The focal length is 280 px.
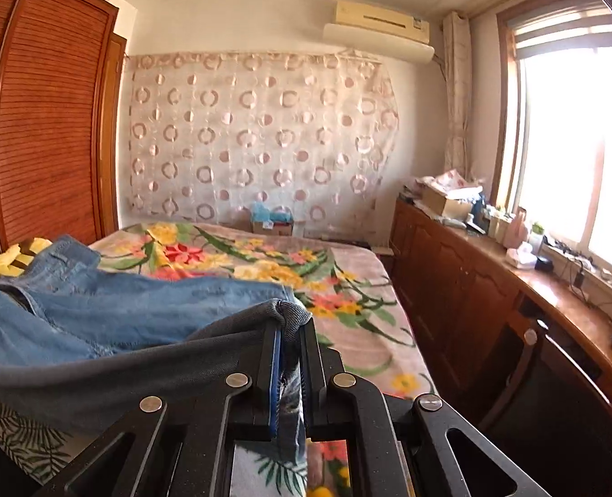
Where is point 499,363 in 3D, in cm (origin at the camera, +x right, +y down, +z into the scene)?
(84.5, 48.1, 92.3)

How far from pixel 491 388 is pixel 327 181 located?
167.6cm

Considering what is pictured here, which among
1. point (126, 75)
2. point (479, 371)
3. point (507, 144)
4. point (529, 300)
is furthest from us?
point (126, 75)

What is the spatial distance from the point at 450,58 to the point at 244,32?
1476 mm

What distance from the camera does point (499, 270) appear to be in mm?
942

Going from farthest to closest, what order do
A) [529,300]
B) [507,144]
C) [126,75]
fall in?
[126,75] → [507,144] → [529,300]

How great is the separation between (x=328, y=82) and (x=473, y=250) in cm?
145.4

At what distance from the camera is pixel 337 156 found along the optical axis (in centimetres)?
192.8

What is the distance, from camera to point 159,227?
52.75 inches

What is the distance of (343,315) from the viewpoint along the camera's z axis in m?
0.937

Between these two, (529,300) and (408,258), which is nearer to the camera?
(529,300)

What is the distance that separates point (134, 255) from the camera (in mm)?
1033

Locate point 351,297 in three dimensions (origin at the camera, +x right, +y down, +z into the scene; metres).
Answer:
(0.175, 0.184, 1.047)

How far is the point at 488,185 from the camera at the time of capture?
1.439 meters

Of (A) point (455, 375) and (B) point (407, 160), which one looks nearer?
(A) point (455, 375)

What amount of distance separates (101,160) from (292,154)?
1.273 metres

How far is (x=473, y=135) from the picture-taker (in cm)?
154.4

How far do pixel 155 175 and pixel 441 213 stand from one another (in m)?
2.025

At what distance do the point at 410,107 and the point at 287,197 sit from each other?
3.832 ft

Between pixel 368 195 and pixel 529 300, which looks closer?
pixel 529 300

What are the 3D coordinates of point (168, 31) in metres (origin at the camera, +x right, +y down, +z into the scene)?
(-1.029, -1.710, 1.494)

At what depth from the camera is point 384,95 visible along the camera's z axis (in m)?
1.769

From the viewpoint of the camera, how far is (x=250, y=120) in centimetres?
182.7
